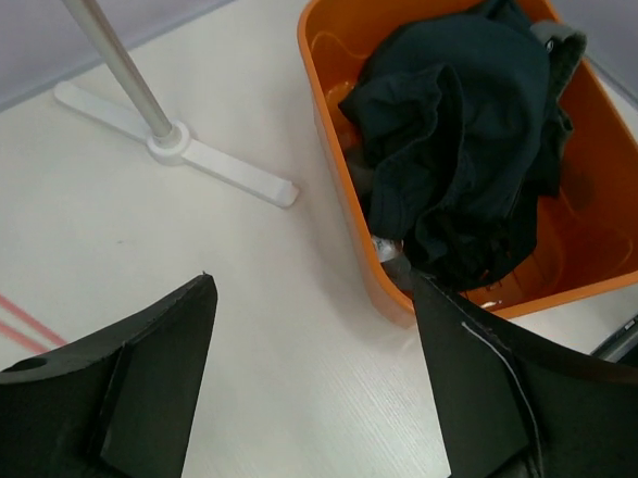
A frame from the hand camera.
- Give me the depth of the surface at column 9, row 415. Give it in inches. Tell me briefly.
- 2.1 inches from the camera.
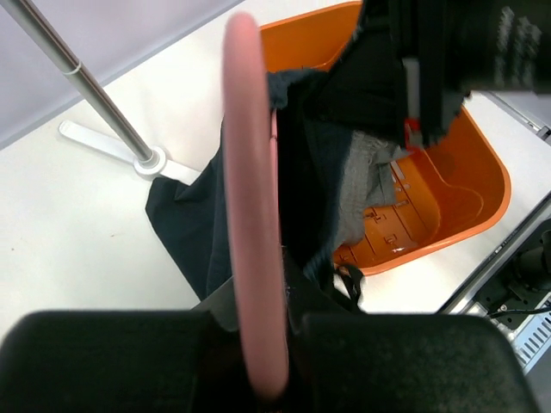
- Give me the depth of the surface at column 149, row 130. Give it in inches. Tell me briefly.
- 24.4 inches from the camera.
